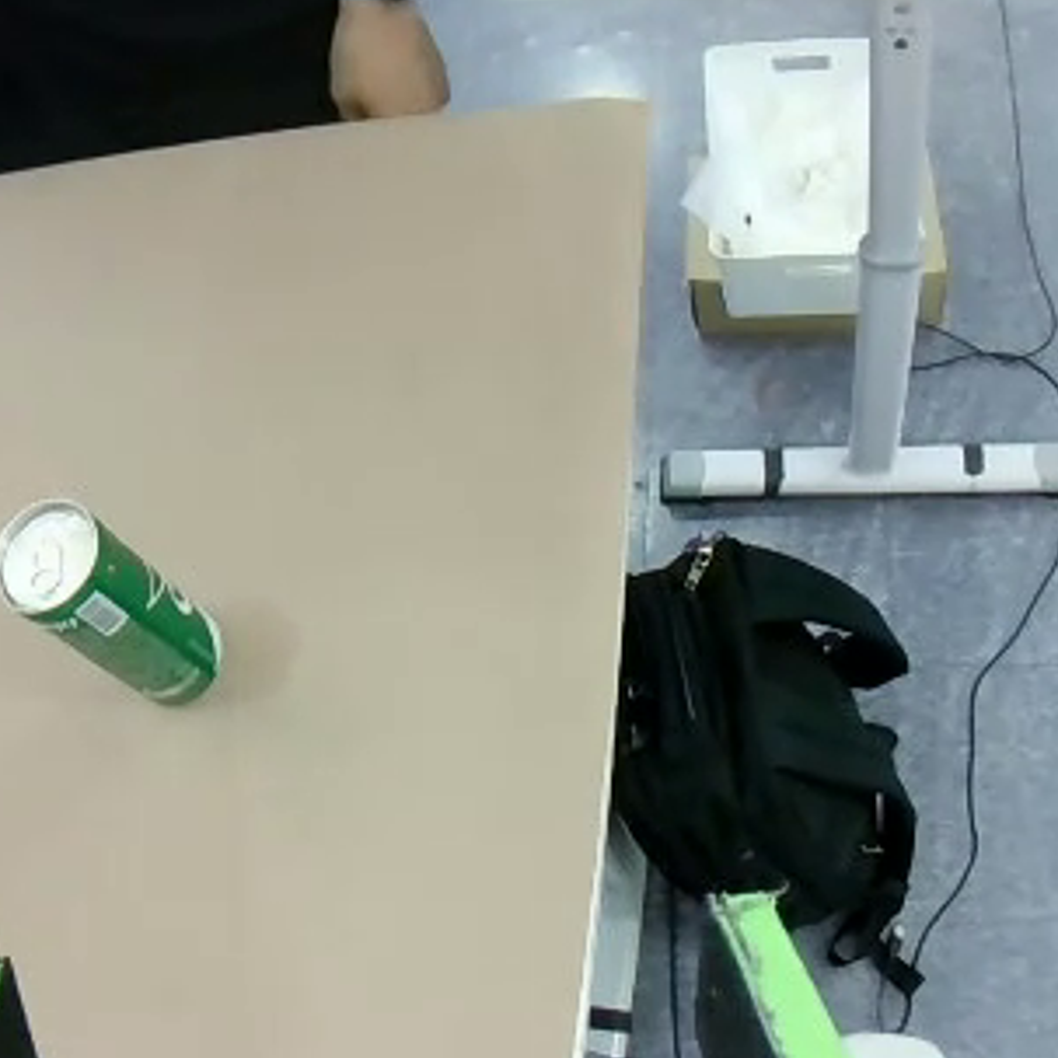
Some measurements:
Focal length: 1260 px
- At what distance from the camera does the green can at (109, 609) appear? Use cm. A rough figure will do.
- about 53 centimeters
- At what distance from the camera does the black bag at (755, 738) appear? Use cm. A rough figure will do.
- about 104 centimeters
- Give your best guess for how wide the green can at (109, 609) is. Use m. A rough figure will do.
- about 0.05 meters
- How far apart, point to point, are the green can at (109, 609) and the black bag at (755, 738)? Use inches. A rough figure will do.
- about 27 inches
